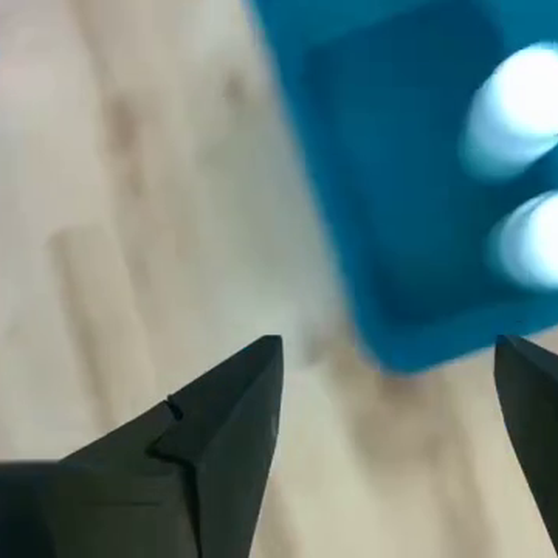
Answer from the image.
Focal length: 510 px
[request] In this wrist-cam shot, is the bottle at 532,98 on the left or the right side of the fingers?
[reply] Right.
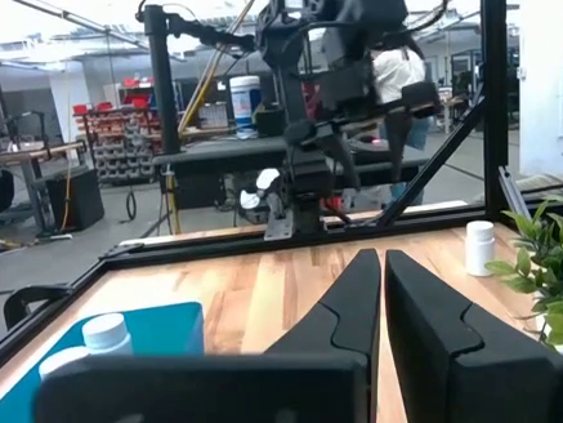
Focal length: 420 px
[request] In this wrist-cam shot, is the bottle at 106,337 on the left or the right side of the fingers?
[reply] Left.
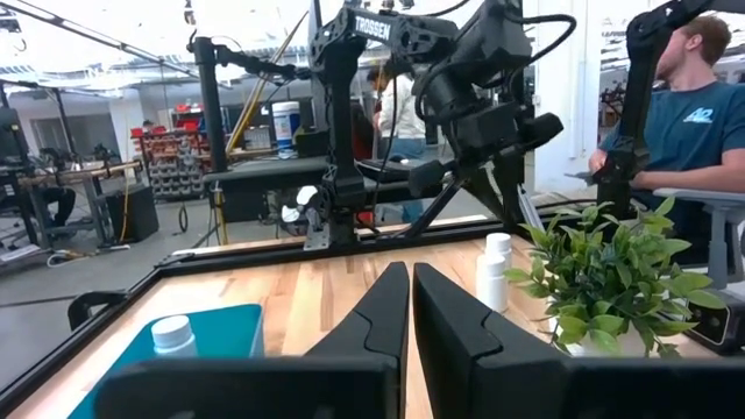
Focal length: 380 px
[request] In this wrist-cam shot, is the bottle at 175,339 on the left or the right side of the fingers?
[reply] Left.
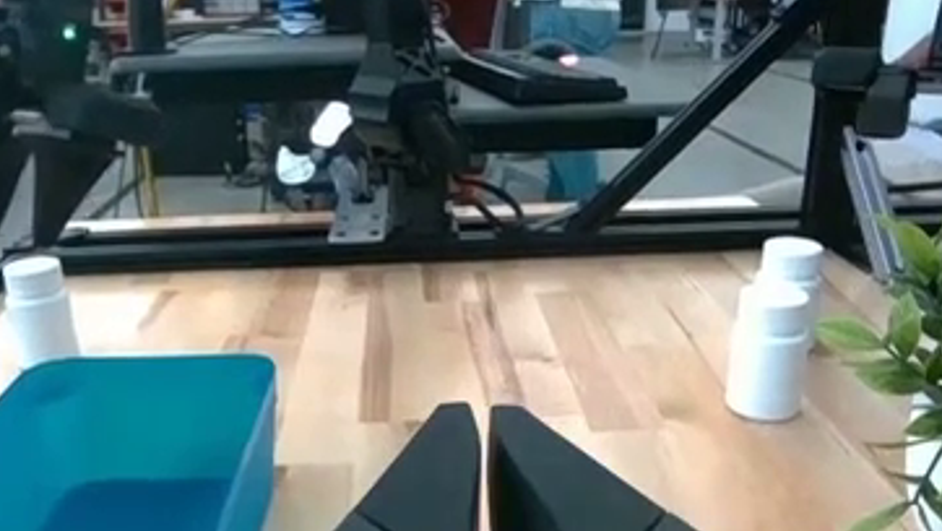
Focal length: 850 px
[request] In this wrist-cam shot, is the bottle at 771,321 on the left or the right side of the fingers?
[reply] Right.
